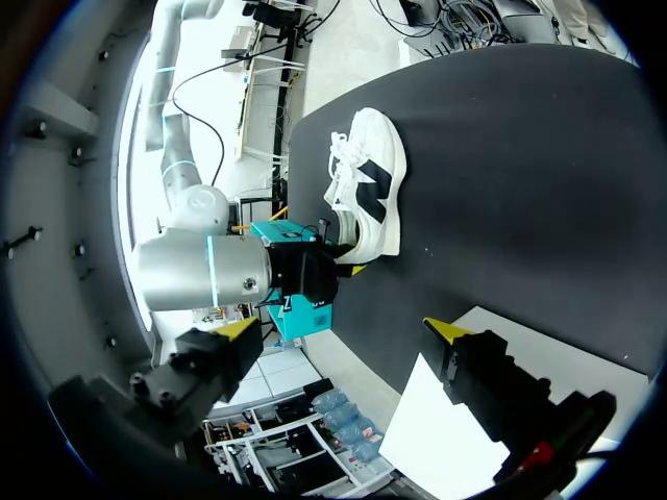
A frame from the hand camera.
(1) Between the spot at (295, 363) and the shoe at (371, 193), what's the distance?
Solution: 132.0 inches
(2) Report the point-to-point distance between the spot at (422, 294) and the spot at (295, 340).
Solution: 128.8 inches
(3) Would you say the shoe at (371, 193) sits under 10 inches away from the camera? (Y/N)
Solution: N
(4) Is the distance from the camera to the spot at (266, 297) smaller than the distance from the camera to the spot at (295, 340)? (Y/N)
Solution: Y
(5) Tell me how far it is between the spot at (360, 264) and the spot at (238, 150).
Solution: 109.7 inches
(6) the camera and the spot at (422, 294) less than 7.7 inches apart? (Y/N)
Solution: N
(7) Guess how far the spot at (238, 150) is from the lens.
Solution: 97.5 inches
